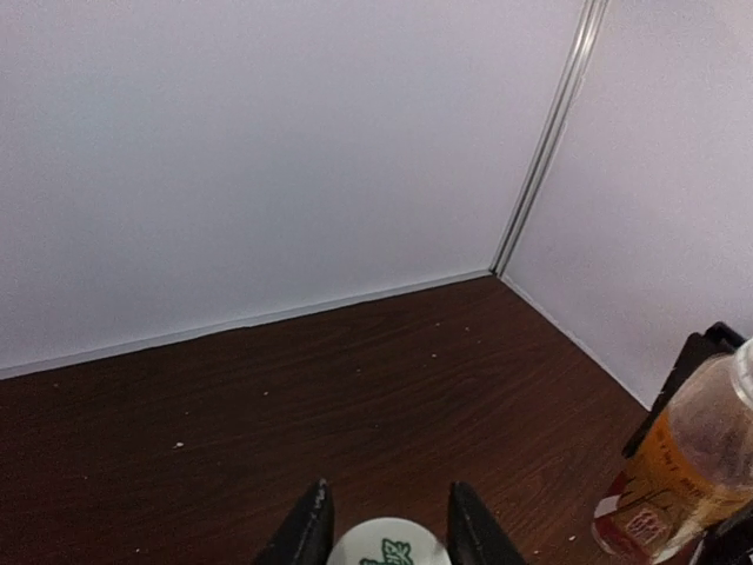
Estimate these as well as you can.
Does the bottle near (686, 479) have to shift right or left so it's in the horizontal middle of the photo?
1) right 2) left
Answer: 2) left
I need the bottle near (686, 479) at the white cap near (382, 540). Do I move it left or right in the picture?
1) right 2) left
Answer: 2) left
